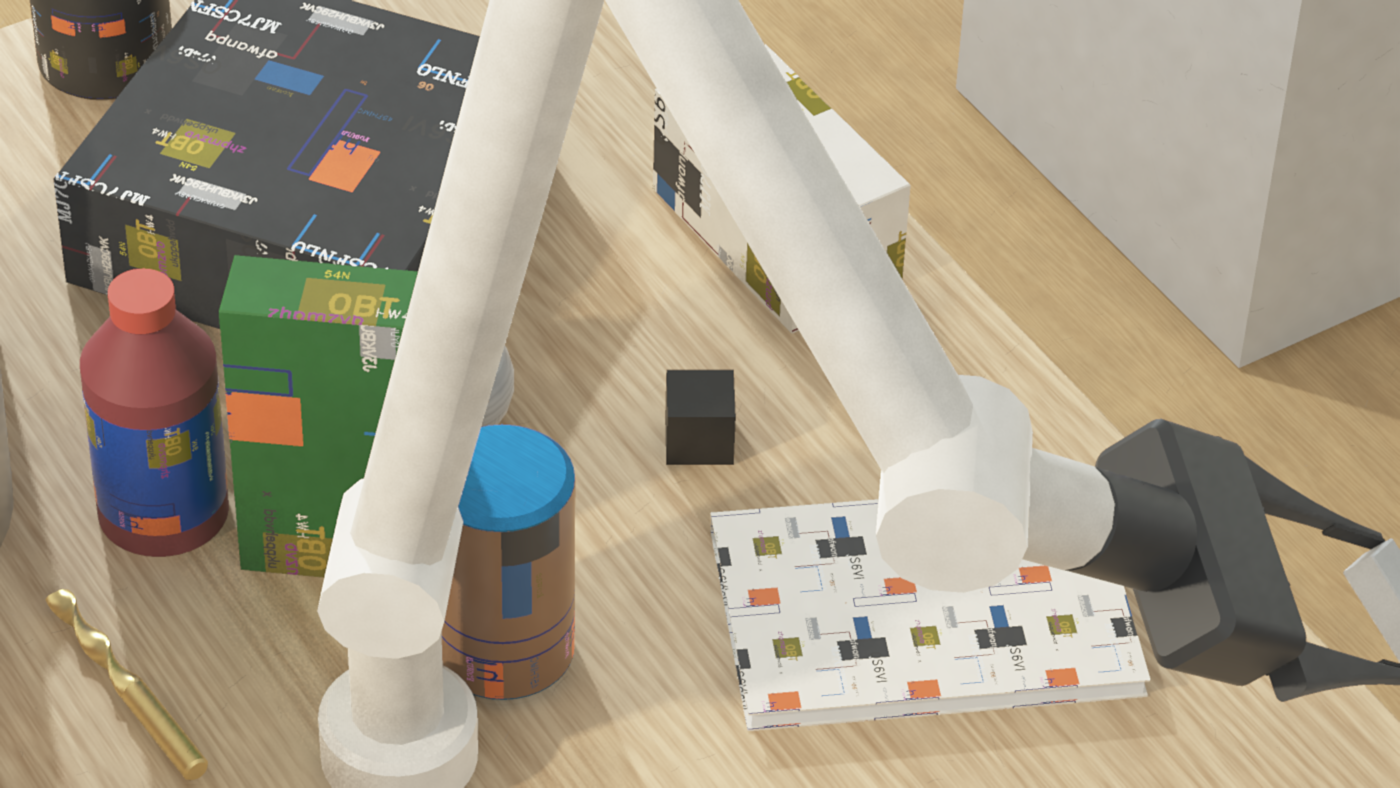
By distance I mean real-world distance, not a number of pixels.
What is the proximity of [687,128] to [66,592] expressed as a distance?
1.807 ft

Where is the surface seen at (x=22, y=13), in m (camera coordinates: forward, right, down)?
(3.597, -0.624, -0.350)

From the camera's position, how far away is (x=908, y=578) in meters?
1.43

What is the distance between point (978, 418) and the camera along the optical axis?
4.651 ft

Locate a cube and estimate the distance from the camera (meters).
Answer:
[700, 416], 1.899 meters

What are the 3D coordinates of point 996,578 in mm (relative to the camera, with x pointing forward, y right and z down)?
(1422, 108, 67)

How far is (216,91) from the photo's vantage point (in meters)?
2.00

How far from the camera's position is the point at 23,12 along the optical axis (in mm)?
3598

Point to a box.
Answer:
(267, 147)

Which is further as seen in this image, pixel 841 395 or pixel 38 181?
pixel 38 181

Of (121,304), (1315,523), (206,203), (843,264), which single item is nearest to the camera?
(843,264)

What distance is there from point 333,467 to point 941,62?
1.85 m

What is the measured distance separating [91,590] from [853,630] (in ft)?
1.19

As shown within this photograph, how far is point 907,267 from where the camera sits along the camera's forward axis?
6.652 ft

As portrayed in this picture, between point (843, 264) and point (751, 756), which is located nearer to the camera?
point (843, 264)

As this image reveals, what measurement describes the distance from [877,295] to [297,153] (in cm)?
62.7

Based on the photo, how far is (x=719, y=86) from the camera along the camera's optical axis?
140.0 cm

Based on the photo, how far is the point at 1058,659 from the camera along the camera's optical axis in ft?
5.97

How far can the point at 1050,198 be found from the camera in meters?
3.45
